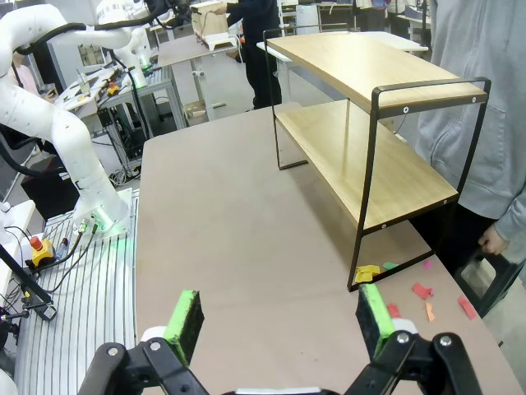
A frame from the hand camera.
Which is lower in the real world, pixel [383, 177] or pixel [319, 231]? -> pixel [319, 231]
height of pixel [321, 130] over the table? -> about 0.161 m
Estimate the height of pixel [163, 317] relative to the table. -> about 0.000 m
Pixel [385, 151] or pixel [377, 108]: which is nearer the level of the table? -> pixel [385, 151]
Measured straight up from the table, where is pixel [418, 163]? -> about 0.161 m
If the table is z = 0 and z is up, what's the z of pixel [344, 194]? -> about 0.162 m
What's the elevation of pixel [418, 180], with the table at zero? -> about 0.161 m
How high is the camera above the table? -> about 0.472 m
